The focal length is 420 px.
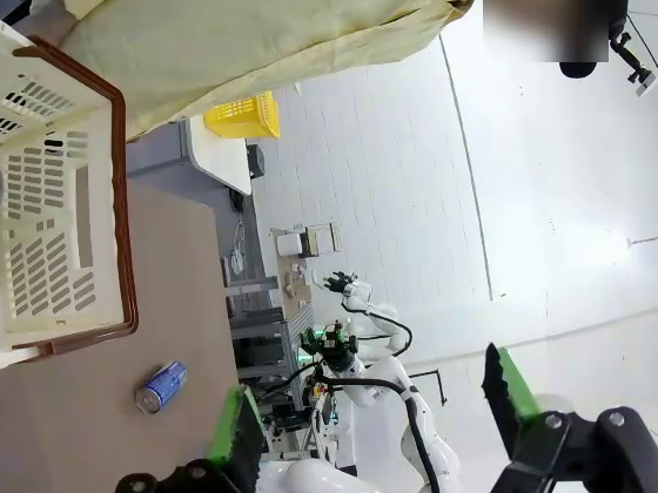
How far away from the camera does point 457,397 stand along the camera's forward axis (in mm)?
4150

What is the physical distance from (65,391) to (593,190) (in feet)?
15.696

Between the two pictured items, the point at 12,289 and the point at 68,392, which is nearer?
the point at 12,289

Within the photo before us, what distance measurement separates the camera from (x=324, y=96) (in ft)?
14.916

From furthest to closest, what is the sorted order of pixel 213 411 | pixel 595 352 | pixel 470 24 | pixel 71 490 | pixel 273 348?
pixel 470 24 > pixel 595 352 > pixel 273 348 > pixel 213 411 > pixel 71 490

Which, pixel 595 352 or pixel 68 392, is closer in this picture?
pixel 68 392

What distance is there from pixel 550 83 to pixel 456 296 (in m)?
2.624

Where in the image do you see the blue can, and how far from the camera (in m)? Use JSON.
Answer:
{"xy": [161, 387], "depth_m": 0.688}

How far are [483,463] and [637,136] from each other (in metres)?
4.018

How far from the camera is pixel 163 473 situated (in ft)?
2.248

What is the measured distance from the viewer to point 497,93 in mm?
4189

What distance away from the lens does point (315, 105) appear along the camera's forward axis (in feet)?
14.971

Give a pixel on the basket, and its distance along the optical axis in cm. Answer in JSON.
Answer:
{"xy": [47, 198], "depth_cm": 40.7}

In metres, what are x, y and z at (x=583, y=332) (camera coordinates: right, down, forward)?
(2.702, 0.898, 3.893)

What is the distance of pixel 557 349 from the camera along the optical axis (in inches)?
155.60

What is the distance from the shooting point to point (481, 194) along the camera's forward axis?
4186 millimetres

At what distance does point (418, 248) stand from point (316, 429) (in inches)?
87.52

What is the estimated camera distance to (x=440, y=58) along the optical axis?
4.316 meters

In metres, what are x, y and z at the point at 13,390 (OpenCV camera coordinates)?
(-0.384, 0.166, 0.391)
